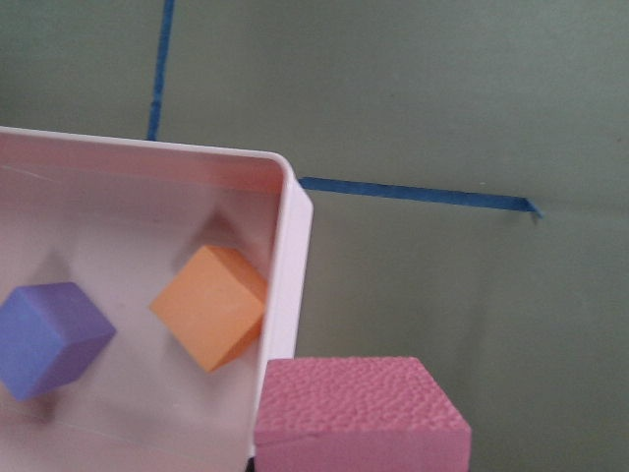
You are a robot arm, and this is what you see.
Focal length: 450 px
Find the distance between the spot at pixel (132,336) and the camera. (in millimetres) about 382 millimetres
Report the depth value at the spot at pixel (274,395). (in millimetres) about 102 millimetres
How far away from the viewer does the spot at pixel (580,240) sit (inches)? about 12.6 inches
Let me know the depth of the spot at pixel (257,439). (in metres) about 0.089 metres
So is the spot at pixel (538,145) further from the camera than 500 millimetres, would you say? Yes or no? no
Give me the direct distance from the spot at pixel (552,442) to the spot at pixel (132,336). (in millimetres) about 331 millimetres
